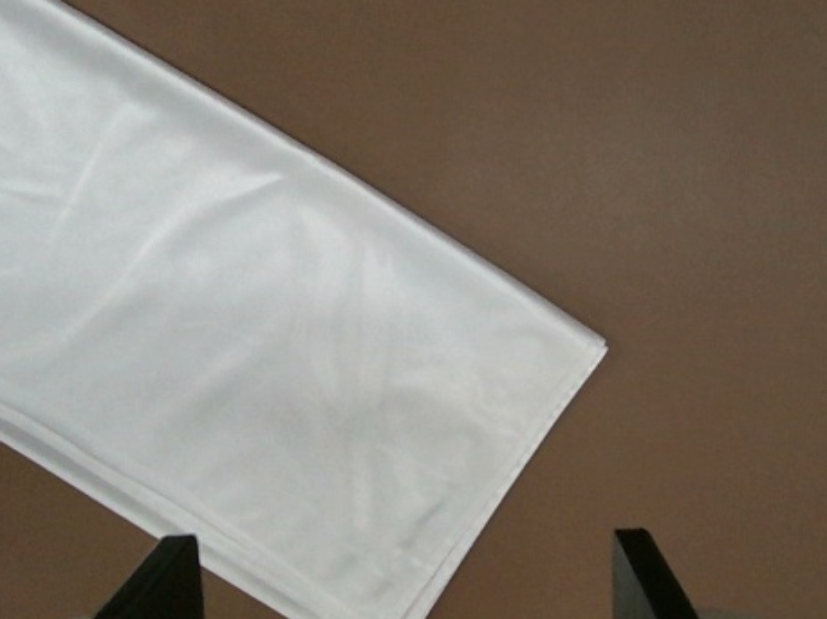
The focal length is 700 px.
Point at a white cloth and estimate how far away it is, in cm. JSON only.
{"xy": [129, 278], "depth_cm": 60.0}
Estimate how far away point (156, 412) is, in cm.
60.5
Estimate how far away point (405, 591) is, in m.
0.606
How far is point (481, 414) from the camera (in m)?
0.592
